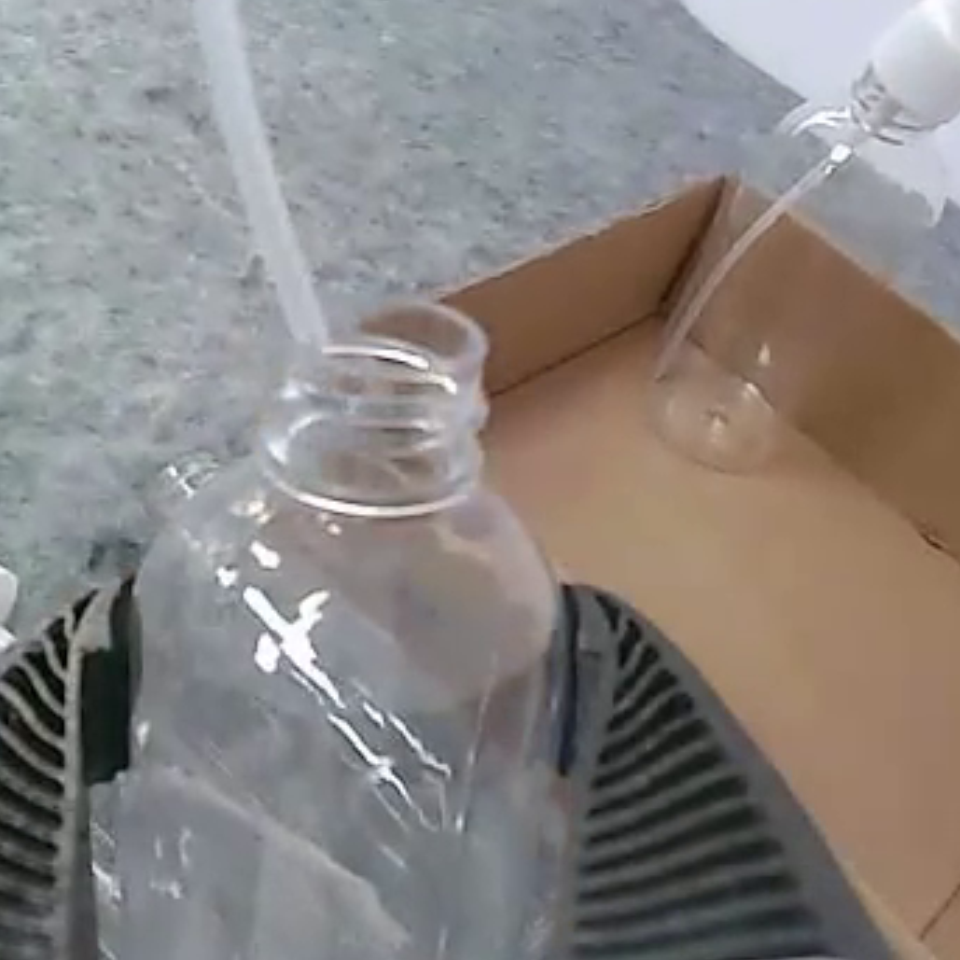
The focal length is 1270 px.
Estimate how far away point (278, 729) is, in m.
0.119
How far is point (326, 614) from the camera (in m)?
0.119
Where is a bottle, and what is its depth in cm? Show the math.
Position in the image: (340, 807)
Edges: (141, 668), (555, 668)
Apparent span = 555 − 141 = 414 px
Physical span ≈ 4.0 cm
Distance from the camera = focal length × physical span / apparent span = 1270 × 4.0 / 414 = 12.3 cm
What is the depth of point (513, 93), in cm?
48.0
